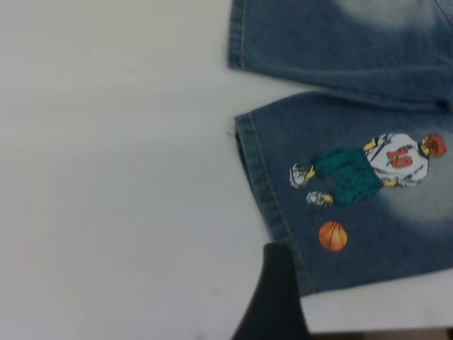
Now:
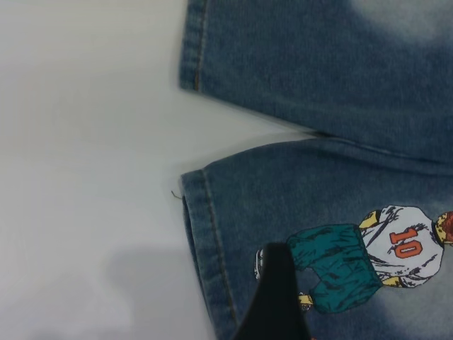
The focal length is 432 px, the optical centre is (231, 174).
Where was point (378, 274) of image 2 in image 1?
[380, 178]
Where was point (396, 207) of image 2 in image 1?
[389, 134]
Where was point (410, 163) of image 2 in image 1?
[396, 105]
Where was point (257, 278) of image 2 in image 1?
[292, 184]
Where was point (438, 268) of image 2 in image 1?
[426, 174]
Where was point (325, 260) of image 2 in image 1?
[340, 170]
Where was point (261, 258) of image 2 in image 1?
[293, 171]
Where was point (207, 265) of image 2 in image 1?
[256, 176]
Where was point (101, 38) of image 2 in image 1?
[173, 42]
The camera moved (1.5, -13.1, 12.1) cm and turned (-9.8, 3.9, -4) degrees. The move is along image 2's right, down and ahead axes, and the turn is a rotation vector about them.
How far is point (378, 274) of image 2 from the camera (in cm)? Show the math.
Match in image 1: (380, 178)
Lens distortion: small
Without the rotation = (380, 178) rotated by (9.8, -3.9, 4) degrees = (351, 114)
Shift in y = 114 - 274 = -160 px
Pixels from centre = 114 - 174 = -60 px
Depth = (focal length * move down - pixels from centre * move ahead) / shift = (432 * (-13.1) - (-60) * 12.1) / (-160) = (-5659.2 - (-726)) / (-160) = -4933.2 / (-160) = 30.8 cm
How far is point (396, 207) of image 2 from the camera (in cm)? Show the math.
Match in image 1: (389, 134)
Lens distortion: small
Without the rotation = (389, 134) rotated by (9.8, -3.9, 4) degrees = (365, 70)
Shift in y = 70 - 207 = -137 px
Pixels from centre = 70 - 174 = -104 px
Depth = (focal length * move down - pixels from centre * move ahead) / shift = (432 * (-13.1) - (-104) * 12.1) / (-137) = (-5659.2 - (-1258.4)) / (-137) = -4400.8 / (-137) = 32.1 cm
